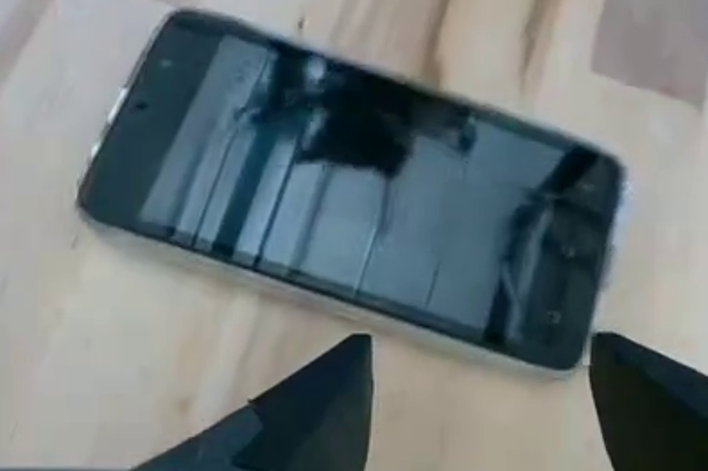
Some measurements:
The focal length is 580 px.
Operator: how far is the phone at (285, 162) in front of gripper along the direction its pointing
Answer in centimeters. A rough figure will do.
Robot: 8cm
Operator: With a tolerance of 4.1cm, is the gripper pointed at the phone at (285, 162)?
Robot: nope
